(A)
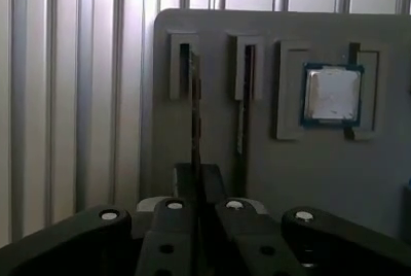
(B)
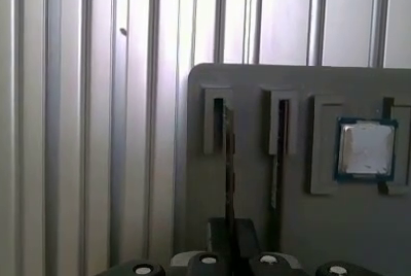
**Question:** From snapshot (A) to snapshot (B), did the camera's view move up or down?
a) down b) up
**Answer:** b) up

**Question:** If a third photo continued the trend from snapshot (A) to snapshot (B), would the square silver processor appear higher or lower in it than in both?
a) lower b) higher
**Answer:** a) lower

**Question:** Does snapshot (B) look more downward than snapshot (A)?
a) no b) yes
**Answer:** a) no

